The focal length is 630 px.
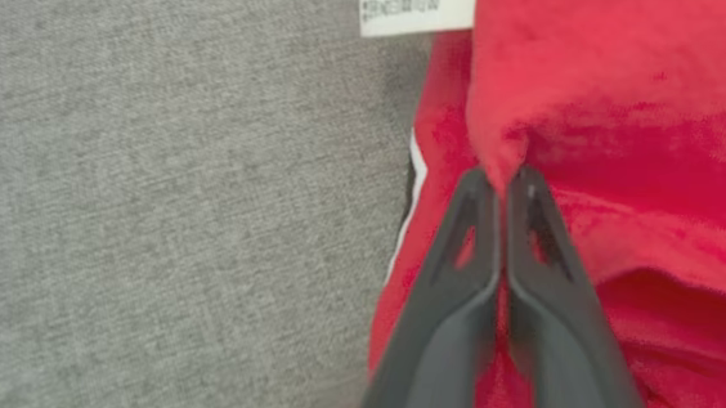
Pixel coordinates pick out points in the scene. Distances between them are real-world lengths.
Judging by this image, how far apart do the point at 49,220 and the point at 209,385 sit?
48 millimetres

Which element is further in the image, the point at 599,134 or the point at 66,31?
the point at 66,31

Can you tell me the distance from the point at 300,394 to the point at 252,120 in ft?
0.199

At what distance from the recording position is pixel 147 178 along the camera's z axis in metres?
0.143

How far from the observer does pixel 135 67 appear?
0.154m

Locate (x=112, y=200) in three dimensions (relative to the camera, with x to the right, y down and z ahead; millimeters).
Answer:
(-51, -1, 141)

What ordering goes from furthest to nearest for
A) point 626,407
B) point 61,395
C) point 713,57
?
point 61,395
point 713,57
point 626,407

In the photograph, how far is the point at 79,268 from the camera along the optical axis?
13.6 cm

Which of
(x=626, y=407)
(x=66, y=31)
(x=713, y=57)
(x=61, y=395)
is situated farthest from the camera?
(x=66, y=31)

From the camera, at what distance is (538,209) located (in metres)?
0.089

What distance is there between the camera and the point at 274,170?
0.143m

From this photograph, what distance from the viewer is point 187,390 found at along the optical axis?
5.02 inches

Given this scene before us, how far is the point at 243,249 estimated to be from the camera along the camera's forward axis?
137 millimetres

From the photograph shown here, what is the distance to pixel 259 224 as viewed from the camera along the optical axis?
0.455 feet

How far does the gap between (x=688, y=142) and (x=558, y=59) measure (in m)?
0.025

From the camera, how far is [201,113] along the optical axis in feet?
0.488

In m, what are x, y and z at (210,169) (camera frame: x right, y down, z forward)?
(-0.032, -0.008, 0.144)

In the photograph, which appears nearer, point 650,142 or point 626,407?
point 626,407

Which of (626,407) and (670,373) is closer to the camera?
(626,407)

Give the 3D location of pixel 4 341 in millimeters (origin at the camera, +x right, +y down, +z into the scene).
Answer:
(-66, 25, 132)

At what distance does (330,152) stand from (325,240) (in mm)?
20

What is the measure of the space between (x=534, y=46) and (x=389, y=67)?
0.058 m

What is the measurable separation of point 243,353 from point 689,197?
88 millimetres
